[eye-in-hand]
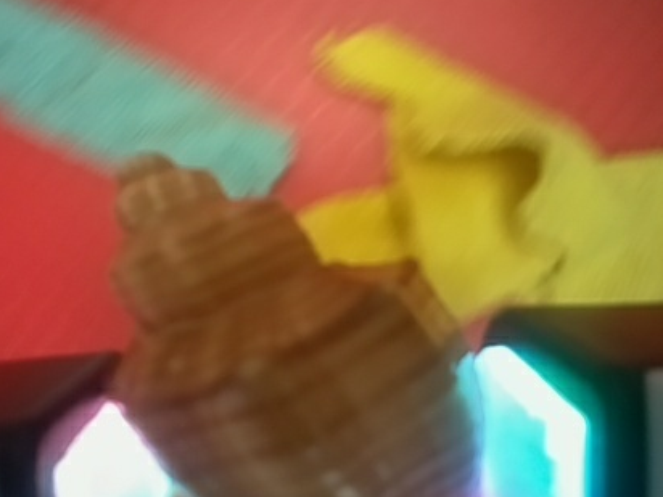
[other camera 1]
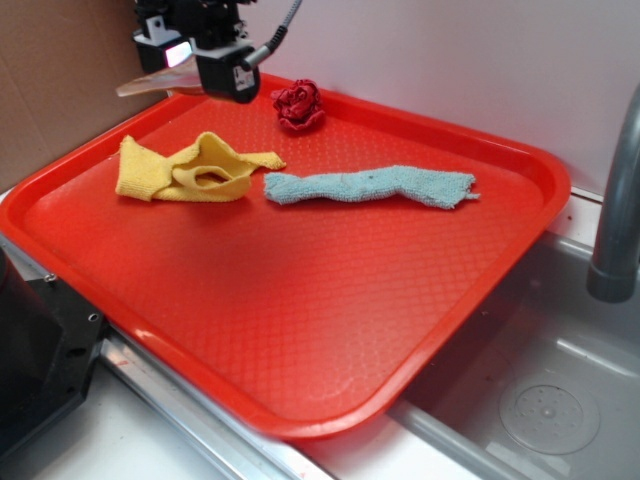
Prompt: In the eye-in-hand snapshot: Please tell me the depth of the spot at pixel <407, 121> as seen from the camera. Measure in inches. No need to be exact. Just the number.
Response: 6

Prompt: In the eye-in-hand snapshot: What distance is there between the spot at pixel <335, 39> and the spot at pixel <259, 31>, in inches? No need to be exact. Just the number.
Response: 1

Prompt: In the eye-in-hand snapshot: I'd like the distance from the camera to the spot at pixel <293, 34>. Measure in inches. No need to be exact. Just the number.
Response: 6

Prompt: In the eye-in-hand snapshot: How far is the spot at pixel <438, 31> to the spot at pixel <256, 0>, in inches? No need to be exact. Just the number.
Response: 2

